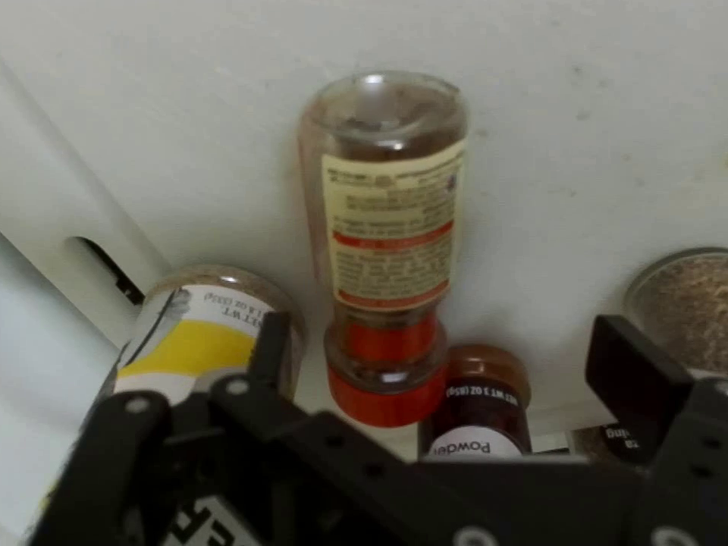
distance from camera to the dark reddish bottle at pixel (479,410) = 198 mm
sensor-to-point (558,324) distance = 215 mm
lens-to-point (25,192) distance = 194 mm
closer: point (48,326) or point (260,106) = Point (260,106)
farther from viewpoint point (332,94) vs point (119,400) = Point (332,94)
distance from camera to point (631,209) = 181 mm
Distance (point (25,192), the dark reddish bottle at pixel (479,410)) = 180 mm
